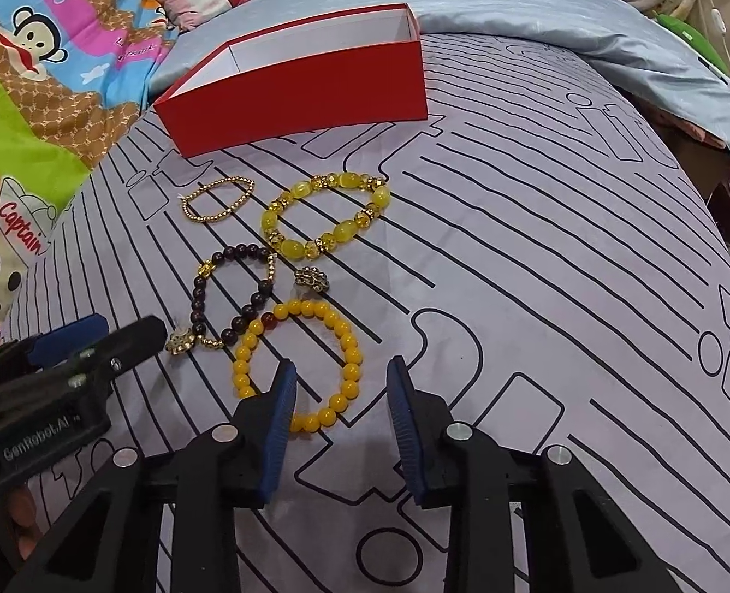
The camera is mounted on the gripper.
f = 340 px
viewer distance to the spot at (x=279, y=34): 12.0 in
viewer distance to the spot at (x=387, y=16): 11.1 in
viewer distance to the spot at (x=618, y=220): 6.2 in
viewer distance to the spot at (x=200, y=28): 24.2 in
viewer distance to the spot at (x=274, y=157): 9.2 in
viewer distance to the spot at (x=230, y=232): 8.0 in
